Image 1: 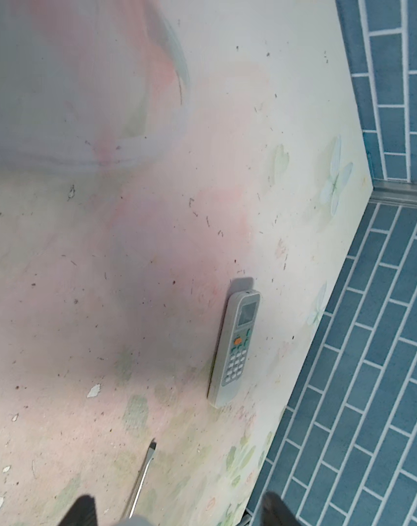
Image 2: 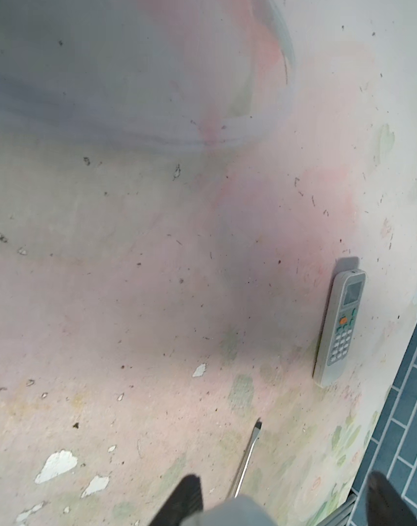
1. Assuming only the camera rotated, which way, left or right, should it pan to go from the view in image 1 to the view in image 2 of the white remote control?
left
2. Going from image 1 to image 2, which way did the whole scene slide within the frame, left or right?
right
